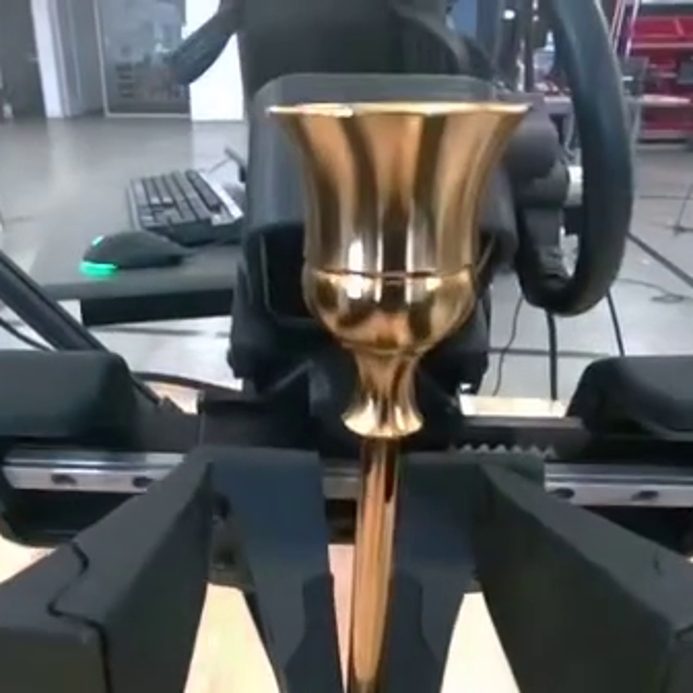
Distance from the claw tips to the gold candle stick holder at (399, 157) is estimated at 5.2 cm.
